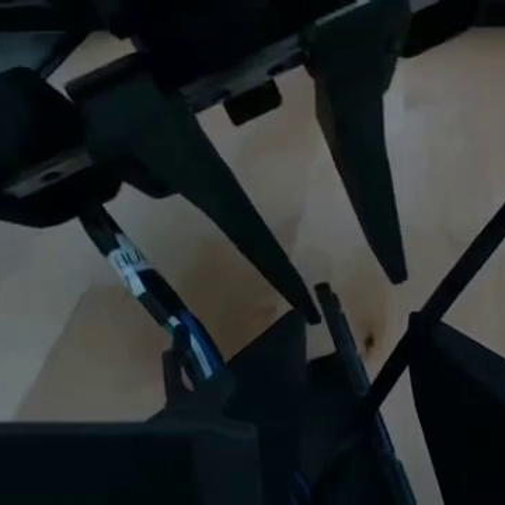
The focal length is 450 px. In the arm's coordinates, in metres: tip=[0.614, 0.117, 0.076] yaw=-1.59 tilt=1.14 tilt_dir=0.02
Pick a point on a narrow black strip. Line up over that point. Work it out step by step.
Narrow black strip: at (345, 345)
Where the gripper would land: (359, 414)
Gap right in the image ≈ -0.003 m
Gap up in the image ≈ 0.023 m
Image right, in the arm's axes = (cos(yaw), sin(yaw)) = (cos(-1.59), sin(-1.59)) = (-0.019, -1.000)
Image up, in the arm's axes = (-sin(yaw), cos(yaw)) = (1.000, -0.019)
Move = gap right * image right + gap up * image up = -0.003 * (-0.019, -1.000) + 0.023 * (1.000, -0.019) = (0.023, 0.003) m
Goal = tip + move = (0.614, 0.117) + (0.023, 0.003) = (0.637, 0.120) m
Length of the move = sqrt(0.023^2 + 0.003^2) = 0.023 m
Lined up to begin with (within 0.02 m)? 0.023 >= 0.02, so no
